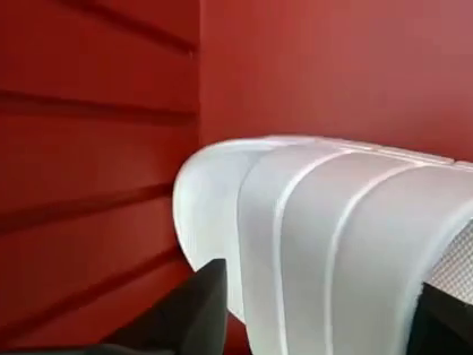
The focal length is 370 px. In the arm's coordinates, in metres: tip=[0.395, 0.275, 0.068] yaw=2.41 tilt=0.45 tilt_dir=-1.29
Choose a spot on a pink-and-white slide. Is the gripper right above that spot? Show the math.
Pink-and-white slide: pixel (373, 271)
Spot straight below the gripper: (297, 270)
Gap right in the picture ~ 0.024 m
Gap up in the picture ~ 0.007 m
Picture right, in the arm's axes = (cos(yaw), sin(yaw)) = (cos(2.41), sin(2.41)) = (-0.744, 0.668)
Picture up, in the arm's axes = (-sin(yaw), cos(yaw)) = (-0.668, -0.744)
Move = gap right * picture right + gap up * picture up = 0.024 * (-0.744, 0.668) + 0.007 * (-0.668, -0.744) = (-0.023, 0.011) m
Target = tip + move = (0.395, 0.275) + (-0.023, 0.011) = (0.372, 0.286) m
Length of the move = sqrt((-0.023)**2 + 0.011**2) = 0.025 m
Lined up (within 0.02 m)? 0.025 >= 0.02, so no
